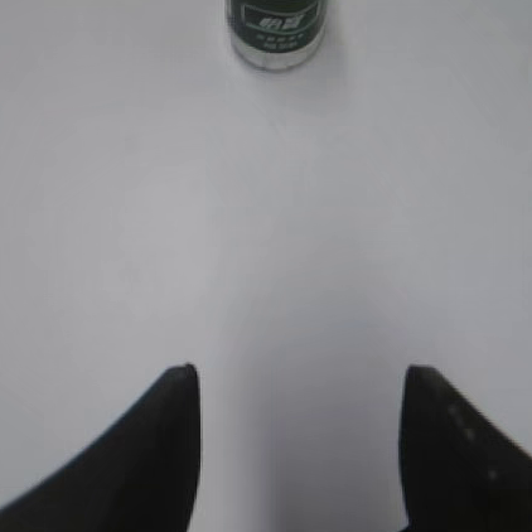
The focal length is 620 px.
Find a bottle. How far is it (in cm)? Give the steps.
Location: (276, 1)
Edge pixels: (228, 17), (324, 17)
Apparent size = 324 - 228 = 96 px
Physical size ~ 5.3 cm
Distance = focal length * physical size / apparent size = 620 * 5.3 / 96 = 34.2 cm
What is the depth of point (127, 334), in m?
0.339
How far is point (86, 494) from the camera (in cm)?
7.5
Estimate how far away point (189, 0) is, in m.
0.391
